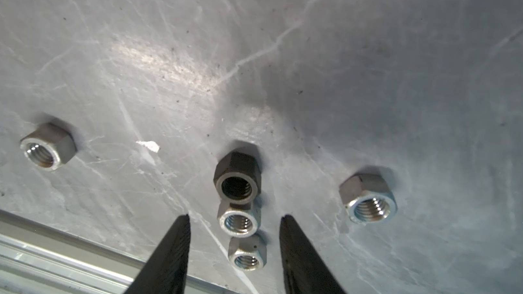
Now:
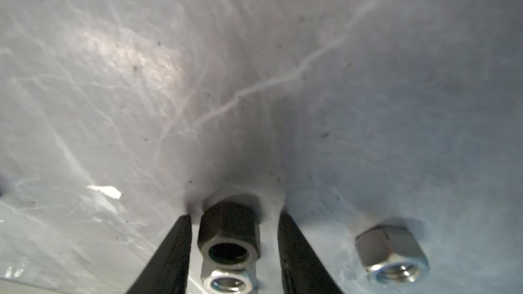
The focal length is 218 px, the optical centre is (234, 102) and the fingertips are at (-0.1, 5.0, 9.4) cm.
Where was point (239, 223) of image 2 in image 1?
[243, 164]
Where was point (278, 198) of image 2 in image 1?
[273, 148]
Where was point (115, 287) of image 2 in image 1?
[150, 242]
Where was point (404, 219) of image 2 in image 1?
[376, 167]
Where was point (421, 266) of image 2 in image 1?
[389, 200]
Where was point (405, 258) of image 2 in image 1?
[374, 193]
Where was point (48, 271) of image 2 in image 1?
[100, 225]
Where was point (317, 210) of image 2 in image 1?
[305, 159]
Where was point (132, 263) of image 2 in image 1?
[163, 215]
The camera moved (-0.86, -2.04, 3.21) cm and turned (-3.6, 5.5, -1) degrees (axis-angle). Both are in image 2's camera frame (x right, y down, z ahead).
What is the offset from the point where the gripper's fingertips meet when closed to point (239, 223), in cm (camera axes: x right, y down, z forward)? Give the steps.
In image 1: (243, 164)
Lens distortion: small
With the camera's turn undone = (243, 164) rotated by (3.6, -5.5, 1) degrees = (221, 149)
Parallax in y = 149 - 223 = -74 px
Pixels from centre = 149 - 102 = 47 px
Depth = (focal length * move down - pixels from centre * move ahead) / parallax = (218 * (-2.04) - 47 * 3.21) / (-74) = (-444.72 - 150.87) / (-74) = -595.59 / (-74) = 8.0 cm
Right of the camera ~ 0.2 cm
Down from the camera ~ 4.2 cm
Offset = (right, down, depth) - fingertips = (0.2, 4.2, 8.0) - (-0.1, 5.0, 9.4) = (0.3, -0.8, -1.4) cm
If I closed now, would that point be between the fingertips? maybe
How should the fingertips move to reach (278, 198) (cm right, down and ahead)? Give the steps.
In image 1: (273, 148)
Lens distortion: small
With the camera's turn undone = (273, 148) rotated by (3.6, -5.5, 1) degrees = (251, 134)
Parallax in y = 134 - 198 = -64 px
Pixels from centre = 134 - 102 = 32 px
Depth = (focal length * move down - pixels from centre * move ahead) / parallax = (218 * (-2.04) - 32 * 3.21) / (-64) = (-444.72 - 102.72) / (-64) = -547.44 / (-64) = 8.6 cm
Right of the camera ~ 1.7 cm
Down from the camera ~ 3.5 cm
Offset = (right, down, depth) - fingertips = (1.7, 3.5, 8.6) - (-0.1, 5.0, 9.4) = (1.8, -1.5, -0.8) cm
If I closed now, would that point be between the fingertips? maybe
